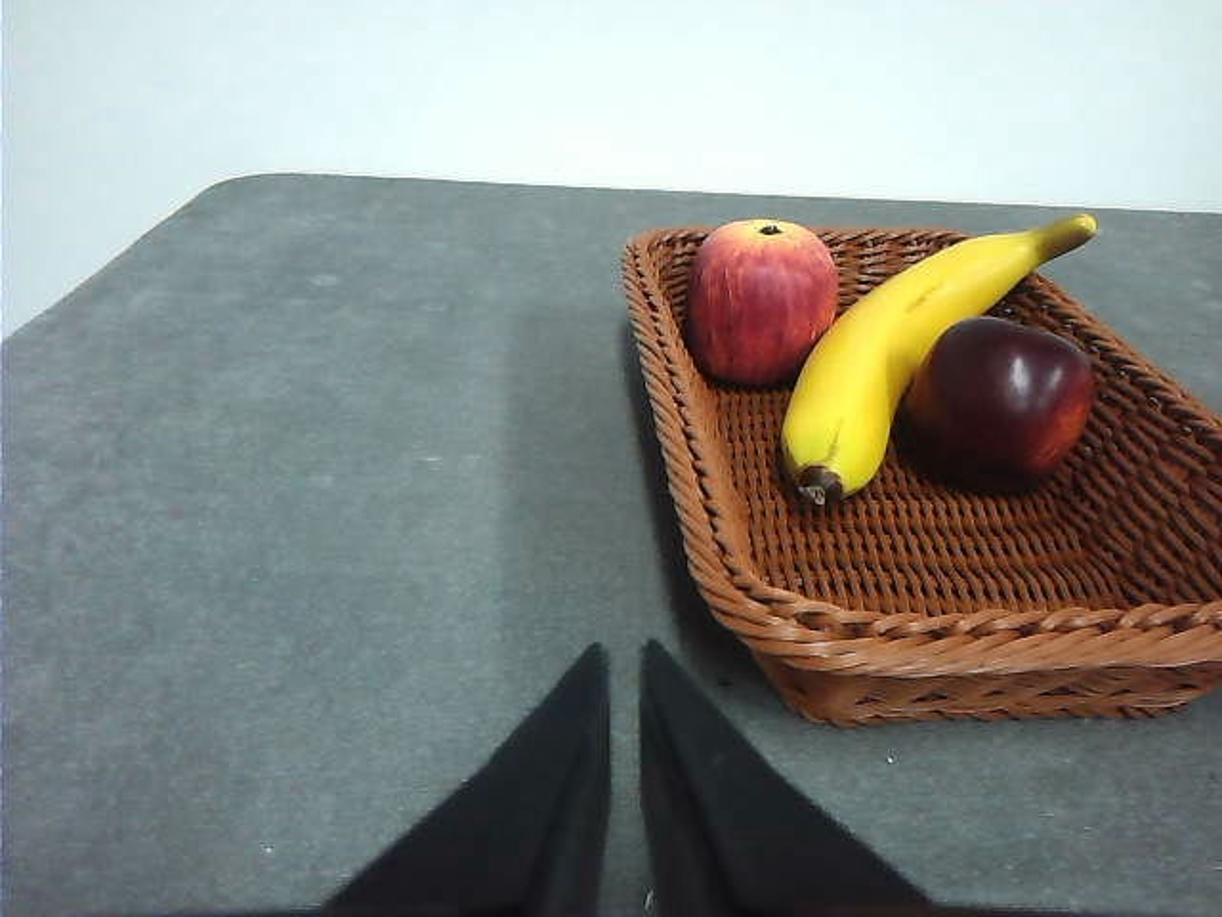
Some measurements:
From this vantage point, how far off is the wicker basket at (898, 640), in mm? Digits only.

212

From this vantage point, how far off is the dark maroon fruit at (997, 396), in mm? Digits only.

319

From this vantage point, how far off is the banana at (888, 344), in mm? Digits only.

368

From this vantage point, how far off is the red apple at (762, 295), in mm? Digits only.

377

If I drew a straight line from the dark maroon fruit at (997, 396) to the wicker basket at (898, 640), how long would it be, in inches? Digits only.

5.7

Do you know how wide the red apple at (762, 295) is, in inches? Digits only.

2.6

